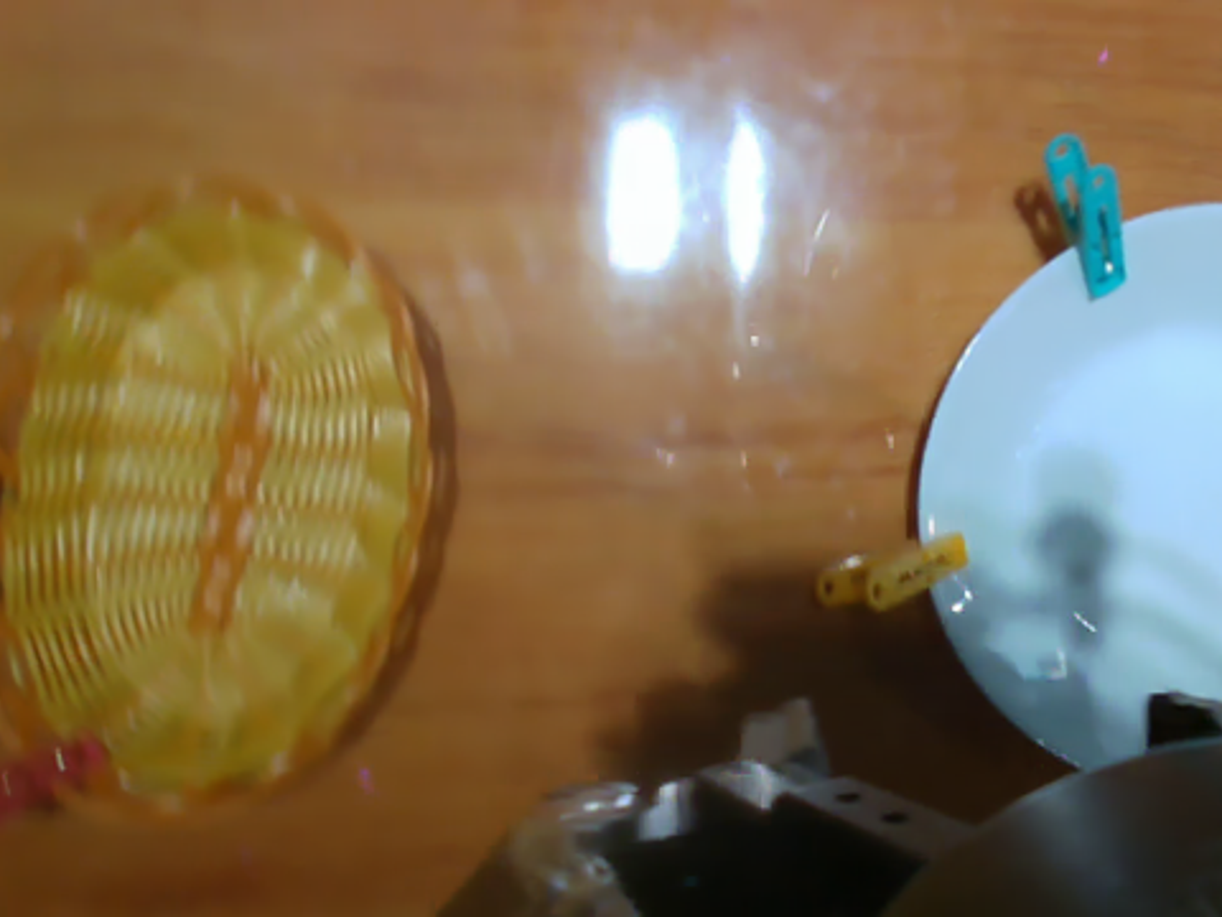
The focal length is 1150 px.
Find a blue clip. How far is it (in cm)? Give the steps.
Pixel: (1093, 215)
Opposite edges: (1072, 135), (1111, 291)
Size in the image = √((1111 − 1072)² + (291 − 135)²) = 161 px
True size ≈ 5.5 cm
Distance from the camera = focal length × true size / size in the image = 1150 × 5.5 / 161 = 39.3 cm
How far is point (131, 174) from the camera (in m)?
0.406
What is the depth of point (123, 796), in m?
0.385
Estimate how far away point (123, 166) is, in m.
0.406
